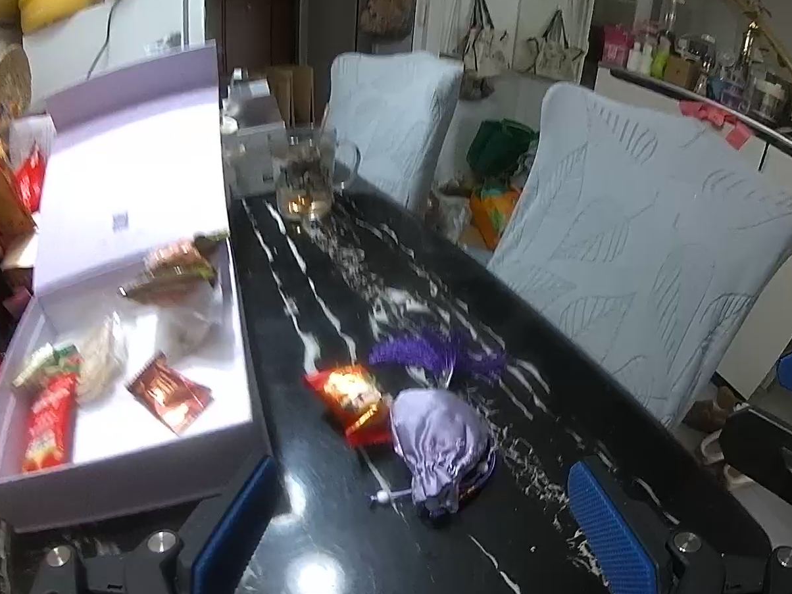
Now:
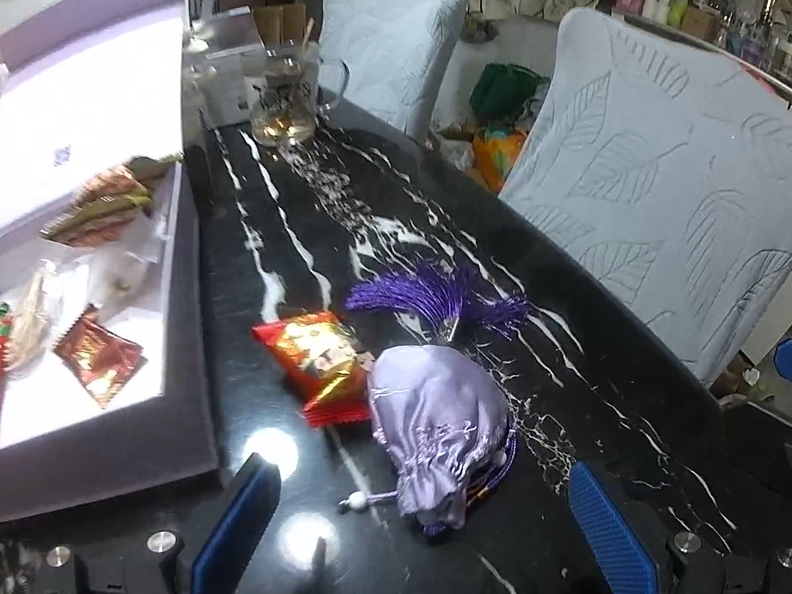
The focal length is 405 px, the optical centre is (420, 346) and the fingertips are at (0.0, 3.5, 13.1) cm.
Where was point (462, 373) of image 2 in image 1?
[455, 408]
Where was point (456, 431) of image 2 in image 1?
[451, 445]
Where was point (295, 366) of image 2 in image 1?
[337, 404]
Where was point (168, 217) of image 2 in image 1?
[225, 287]
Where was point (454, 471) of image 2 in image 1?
[450, 472]
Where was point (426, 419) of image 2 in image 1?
[430, 437]
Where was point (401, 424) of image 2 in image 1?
[414, 441]
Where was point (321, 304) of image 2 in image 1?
[350, 360]
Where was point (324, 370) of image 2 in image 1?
[359, 407]
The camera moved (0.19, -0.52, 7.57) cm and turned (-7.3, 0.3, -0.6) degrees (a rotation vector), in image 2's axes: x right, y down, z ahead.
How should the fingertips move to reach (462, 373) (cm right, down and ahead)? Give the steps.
In image 1: (455, 408)
Lens distortion: small
Corrected for the turn = (455, 408) rotated by (7.3, -0.3, 0.6) degrees = (452, 356)
Disparity in y = 356 - 373 = -17 px
Pixels from centre = 356 - 346 = 10 px
Depth = (focal length × move down - pixels from centre × move ahead) / disparity = (405 × (-0.52) - 10 × 7.57) / (-17) = (-210.6 - 75.7) / (-17) = -286.3 / (-17) = 16.8 cm
Right of the camera = (x - centre x) × depth / focal length = (462 - 420) × 16.8 / 405 = 1.7 cm
Down from the camera = (y - centre y) × depth / focal length = (373 - 346) × 16.8 / 405 = 1.1 cm
Offset = (right, down, depth) - fingertips = (1.7, 1.1, 16.8) - (0.0, 3.5, 13.1) = (1.7, -2.4, 3.7) cm
If I closed now, would that point be between the fingertips? no
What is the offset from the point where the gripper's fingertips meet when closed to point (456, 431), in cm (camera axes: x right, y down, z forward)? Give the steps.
In image 1: (451, 445)
Lens distortion: small
Corrected for the turn = (451, 445) rotated by (7.3, -0.3, 0.6) degrees = (447, 392)
Disparity in y = 392 - 431 = -39 px
Pixels from centre = 392 - 346 = 46 px
Depth = (focal length × move down - pixels from centre × move ahead) / disparity = (405 × (-0.52) - 46 × 7.57) / (-39) = (-210.6 - 348.22) / (-39) = -558.82 / (-39) = 14.3 cm
Right of the camera = (x - centre x) × depth / focal length = (456 - 420) × 14.3 / 405 = 1.3 cm
Down from the camera = (y - centre y) × depth / focal length = (431 - 346) × 14.3 / 405 = 3.0 cm
Offset = (right, down, depth) - fingertips = (1.3, 3.0, 14.3) - (0.0, 3.5, 13.1) = (1.3, -0.5, 1.2) cm
If I closed now, would that point be between the fingertips? maybe
